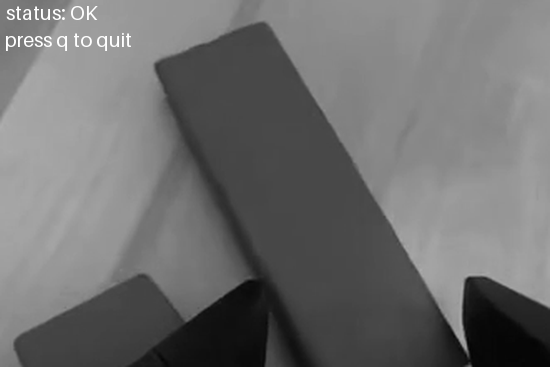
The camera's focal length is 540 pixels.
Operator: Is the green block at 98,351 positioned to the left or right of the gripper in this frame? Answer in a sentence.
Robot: To reach the green block at 98,351, the hand has to go left.
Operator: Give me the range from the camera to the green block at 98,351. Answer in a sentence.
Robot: From the lens, the green block at 98,351 is about 3.4 in away.
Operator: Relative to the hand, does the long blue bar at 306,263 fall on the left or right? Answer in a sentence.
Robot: Measured against the claw, the long blue bar at 306,263 lies left.
